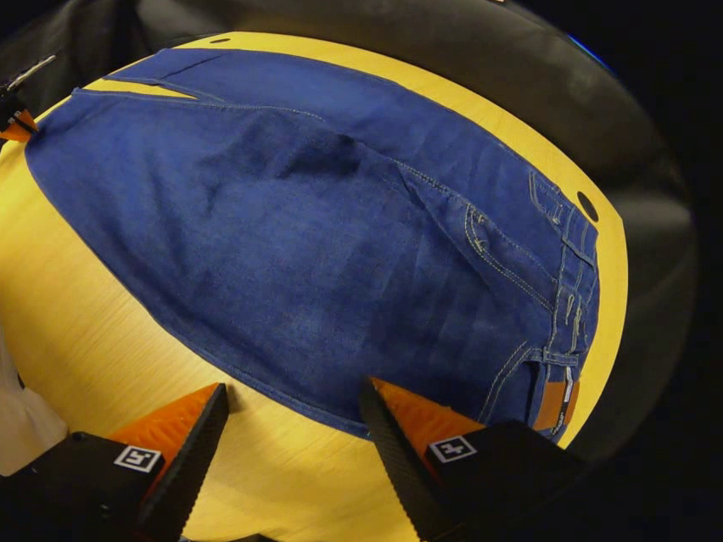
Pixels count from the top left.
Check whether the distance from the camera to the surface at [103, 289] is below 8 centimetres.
No.
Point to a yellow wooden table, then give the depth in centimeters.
[86, 358], 11 centimetres
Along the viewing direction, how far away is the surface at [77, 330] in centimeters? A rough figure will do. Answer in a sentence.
It's 12 centimetres away.
